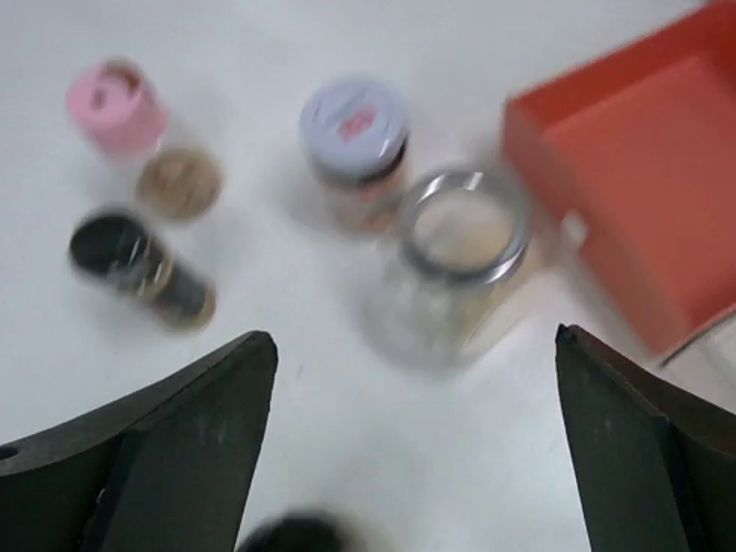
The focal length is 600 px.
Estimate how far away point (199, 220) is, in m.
0.43
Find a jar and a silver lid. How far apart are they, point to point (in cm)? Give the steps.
Jar: at (353, 130), depth ≈ 34.0 cm
Silver lid: at (454, 180), depth ≈ 31.6 cm
Difference in the image plane ≈ 6.5 cm
Depth difference = 34.0 - 31.6 = 2.4 cm
Distance = sqrt(difference in the image plane^2 + depth difference^2) = sqrt(6.5^2 + 2.4^2) = 6.9 cm
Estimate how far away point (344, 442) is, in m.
0.36
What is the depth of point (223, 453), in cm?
11.4
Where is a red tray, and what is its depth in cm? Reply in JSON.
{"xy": [712, 165], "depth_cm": 43.1}
